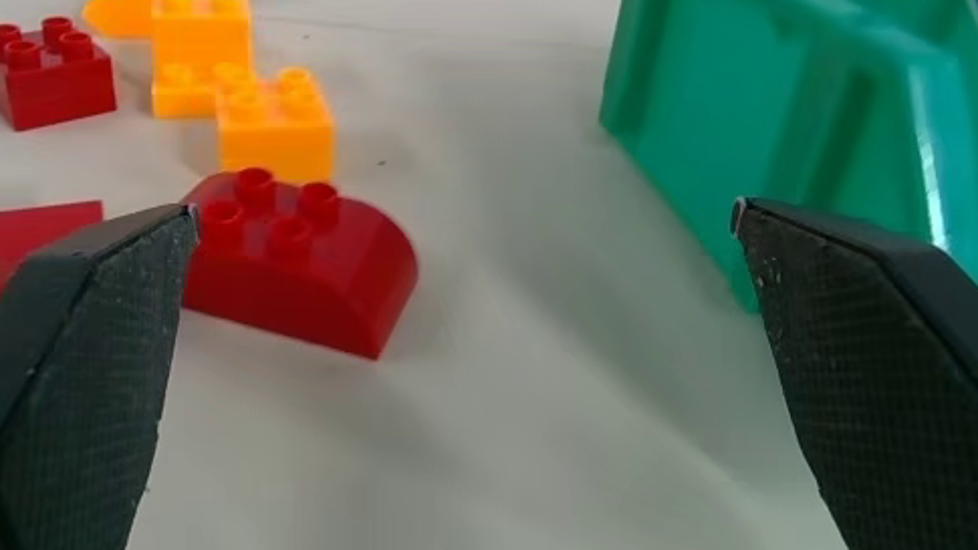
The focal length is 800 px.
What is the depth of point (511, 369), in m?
0.19
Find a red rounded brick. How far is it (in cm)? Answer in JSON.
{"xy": [293, 256], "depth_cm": 17.6}
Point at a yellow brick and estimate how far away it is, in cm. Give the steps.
Pixel: (277, 121)
Endpoints: (216, 125), (333, 125)
Apparent size = 333 - 216 = 117 px
Actual size ≈ 3.3 cm
Depth = focal length × actual size / apparent size = 800 × 3.3 / 117 = 22.6 cm
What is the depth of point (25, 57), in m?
0.25
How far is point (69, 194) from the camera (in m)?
0.23
